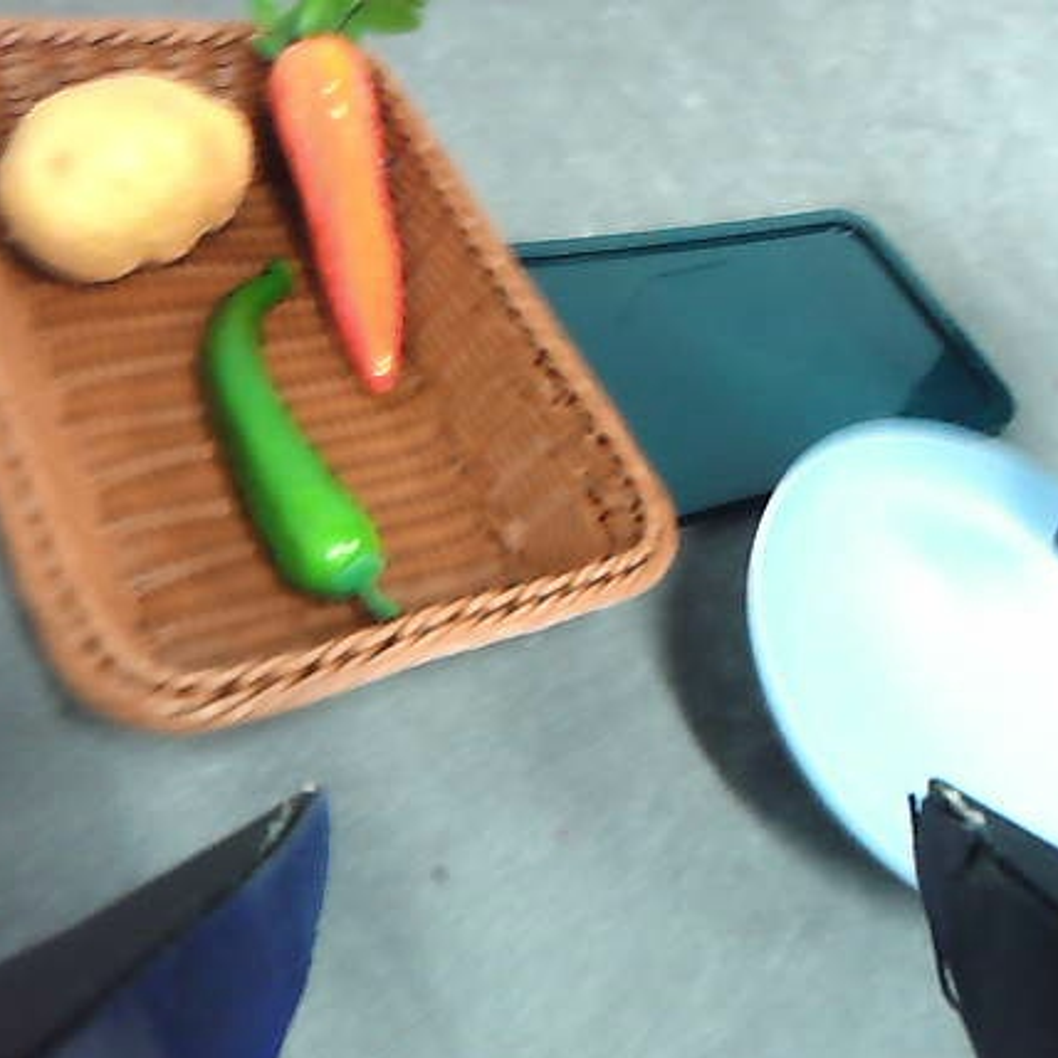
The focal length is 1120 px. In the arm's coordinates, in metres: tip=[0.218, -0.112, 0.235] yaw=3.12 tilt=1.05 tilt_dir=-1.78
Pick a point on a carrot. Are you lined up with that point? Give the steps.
Carrot: pixel (342, 203)
Going straight down, the gripper lands: below the picture
Error right in the picture ≈ -0.063 m
Error up in the picture ≈ 0.330 m
Picture right, in the arm's axes = (cos(yaw), sin(yaw)) = (cos(3.12), sin(3.12)) = (-1.000, 0.022)
Picture up, in the arm's axes = (-sin(yaw), cos(yaw)) = (-0.022, -1.000)
Move = error right × picture right + error up × picture up = -0.063 × (-1.000, 0.022) + 0.330 × (-0.022, -1.000) = (0.056, -0.331) m
Target = tip + move = (0.218, -0.112) + (0.056, -0.331) = (0.274, -0.443) m
Length of the move = √(0.056² + (-0.331)²) = 0.336 m
Lined up (within 0.02 m)? 0.336 ≥ 0.02, so no
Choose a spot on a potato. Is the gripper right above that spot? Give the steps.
Potato: pixel (119, 171)
Going straight down, the gripper lands: below the picture
Error right in the picture ≈ -0.136 m
Error up in the picture ≈ 0.300 m
Picture right, in the arm's axes = (cos(yaw), sin(yaw)) = (cos(3.12), sin(3.12)) = (-1.000, 0.022)
Picture up, in the arm's axes = (-sin(yaw), cos(yaw)) = (-0.022, -1.000)
Move = error right × picture right + error up × picture up = -0.136 × (-1.000, 0.022) + 0.300 × (-0.022, -1.000) = (0.129, -0.303) m
Target = tip + move = (0.218, -0.112) + (0.129, -0.303) = (0.347, -0.415) m
Length of the move = √(0.129² + (-0.303)²) = 0.329 m
Lined up (within 0.02 m)? 0.329 ≥ 0.02, so no
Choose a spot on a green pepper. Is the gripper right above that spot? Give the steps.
Green pepper: pixel (283, 465)
Going straight down, the gripper lands: below the picture
Error right in the picture ≈ -0.062 m
Error up in the picture ≈ 0.206 m
Picture right, in the arm's axes = (cos(yaw), sin(yaw)) = (cos(3.12), sin(3.12)) = (-1.000, 0.022)
Picture up, in the arm's axes = (-sin(yaw), cos(yaw)) = (-0.022, -1.000)
Move = error right × picture right + error up × picture up = -0.062 × (-1.000, 0.022) + 0.206 × (-0.022, -1.000) = (0.057, -0.207) m
Target = tip + move = (0.218, -0.112) + (0.057, -0.207) = (0.275, -0.319) m
Length of the move = √(0.057² + (-0.207)²) = 0.215 m
Lined up (within 0.02 m)? 0.215 ≥ 0.02, so no
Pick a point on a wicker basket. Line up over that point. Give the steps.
Wicker basket: pixel (557, 399)
Going straight down, the gripper lands: below the picture
Error right in the picture ≈ 0.025 m
Error up in the picture ≈ 0.253 m
Picture right, in the arm's axes = (cos(yaw), sin(yaw)) = (cos(3.12), sin(3.12)) = (-1.000, 0.022)
Picture up, in the arm's axes = (-sin(yaw), cos(yaw)) = (-0.022, -1.000)
Move = error right × picture right + error up × picture up = 0.025 × (-1.000, 0.022) + 0.253 × (-0.022, -1.000) = (-0.031, -0.252) m
Target = tip + move = (0.218, -0.112) + (-0.031, -0.252) = (0.187, -0.364) m
Length of the move = √((-0.031)² + (-0.252)²) = 0.254 m
Lined up before moving (within 0.02 m)? 0.254 ≥ 0.02, so no
